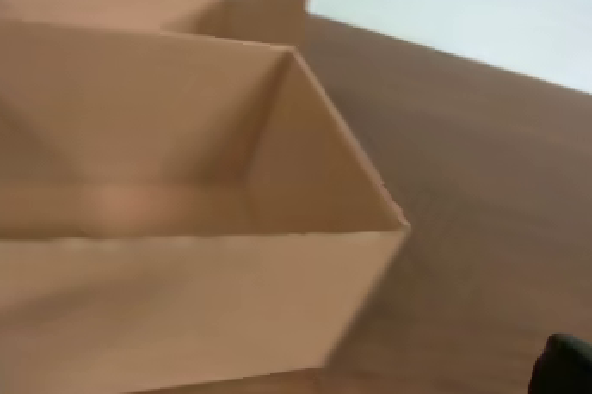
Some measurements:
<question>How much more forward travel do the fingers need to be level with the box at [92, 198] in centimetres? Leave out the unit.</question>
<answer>20.3</answer>
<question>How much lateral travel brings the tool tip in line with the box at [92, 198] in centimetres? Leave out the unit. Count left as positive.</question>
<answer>10.1</answer>
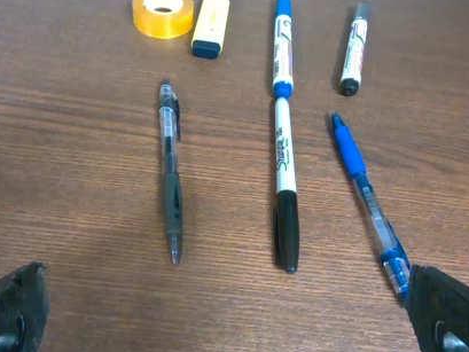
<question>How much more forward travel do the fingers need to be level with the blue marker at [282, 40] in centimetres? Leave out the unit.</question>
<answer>26.1</answer>
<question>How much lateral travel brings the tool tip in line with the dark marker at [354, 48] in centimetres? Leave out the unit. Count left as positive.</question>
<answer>-10.8</answer>
